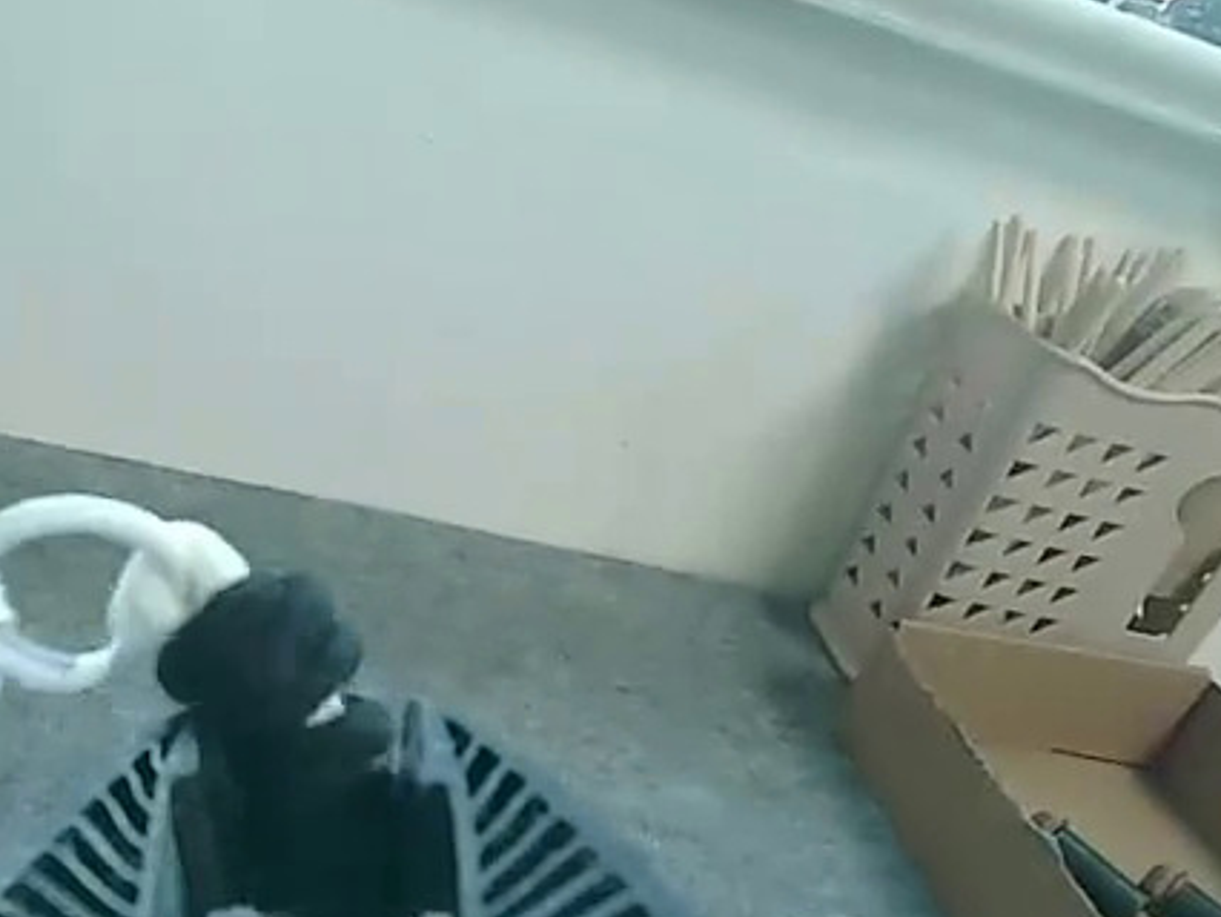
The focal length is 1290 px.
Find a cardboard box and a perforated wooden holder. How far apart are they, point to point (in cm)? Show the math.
Cardboard box: pixel (1096, 757), depth ≈ 53.0 cm
Perforated wooden holder: pixel (1047, 500), depth ≈ 51.2 cm
Gap across the image ≈ 10.9 cm
Depth gap = 53.0 - 51.2 = 1.8 cm
Straight-line distance = √(gap across the image² + depth gap²) = √(10.9² + 1.8²) = 11.0 cm
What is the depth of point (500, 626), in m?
0.482
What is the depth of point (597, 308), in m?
0.523
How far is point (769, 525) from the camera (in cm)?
59.3
